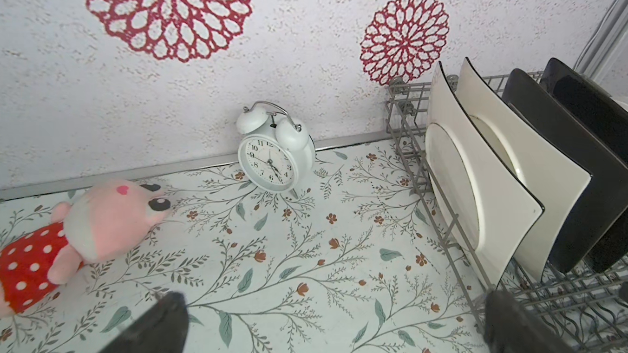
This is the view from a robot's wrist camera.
To centre the dish rack at (x=615, y=337) in a zoomed-in view, which direction should the image itself be dragged, right or left?
left
Between the plush toy and the white alarm clock, which has the larger pixel column number, counting from the image's left edge: the plush toy or the white alarm clock?
the white alarm clock
If the white alarm clock is going to bump into the plush toy by moving sideways, it has to move which way in the picture, right or left?
left
